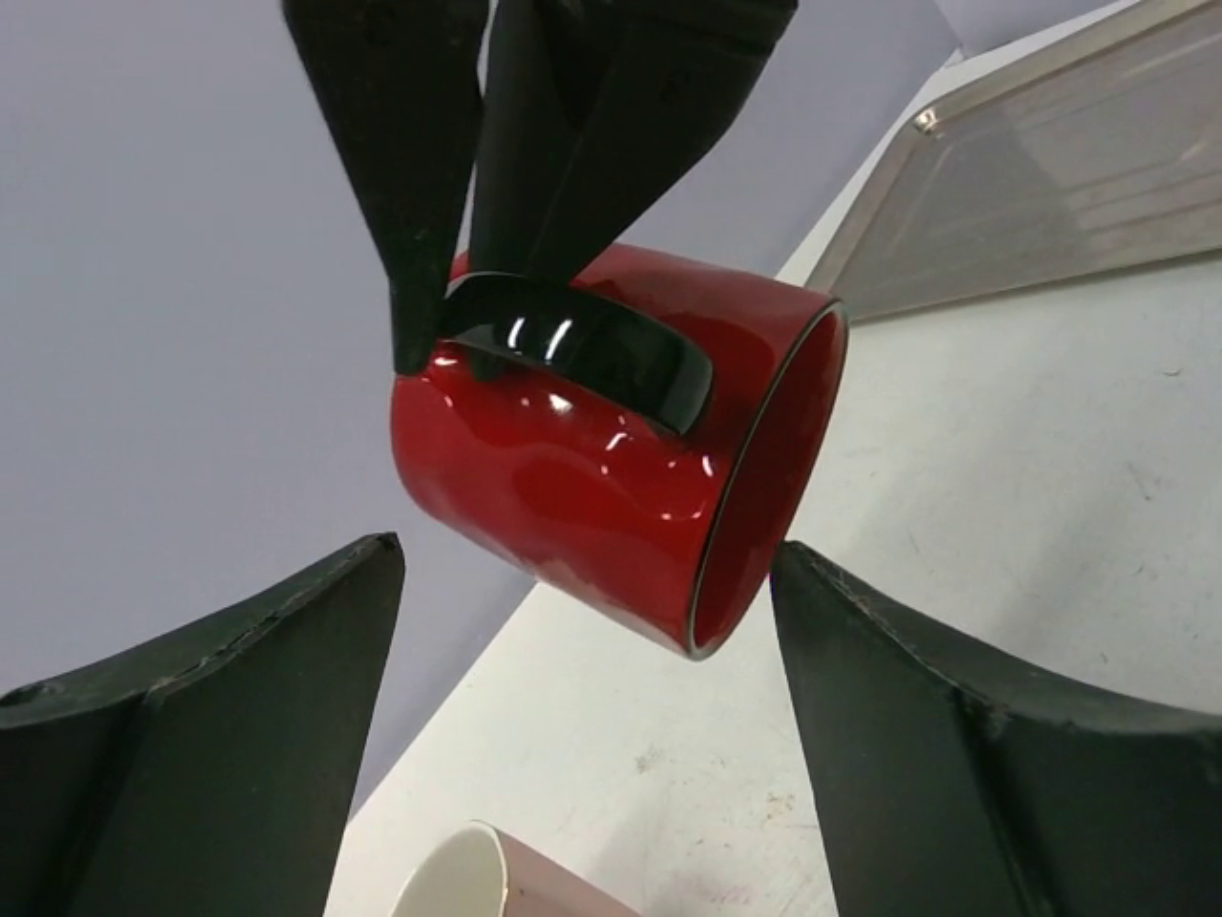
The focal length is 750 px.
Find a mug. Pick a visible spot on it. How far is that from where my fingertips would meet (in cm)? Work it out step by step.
Where the fingertips would meet: pixel (581, 553), depth ≈ 14.9 cm
Mug: pixel (631, 453), depth ≈ 14.7 cm
Forward = object depth − fingertip depth = 14.7 − 14.9 = -0.2 cm
Right of the fingertips ≈ 1.0 cm
Down from the fingertips ≈ -2.0 cm
Straight-line distance = √(forward² + right² + down²) = √((-0.2)² + 1.0² + (-2.0)²) = 2.2 cm
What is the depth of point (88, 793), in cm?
6.2
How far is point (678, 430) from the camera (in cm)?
12.8
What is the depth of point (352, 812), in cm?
64.3
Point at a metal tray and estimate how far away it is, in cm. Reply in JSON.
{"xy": [1072, 163], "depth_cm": 46.0}
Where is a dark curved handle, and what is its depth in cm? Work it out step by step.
Position in the image: (579, 335)
Edges: (450, 287), (706, 393)
Size in the image = √((706 − 450)² + (393 − 287)²) = 277 px
Physical size ≈ 4.7 cm
Distance from the camera = focal length × physical size / size in the image = 750 × 4.7 / 277 = 12.7 cm
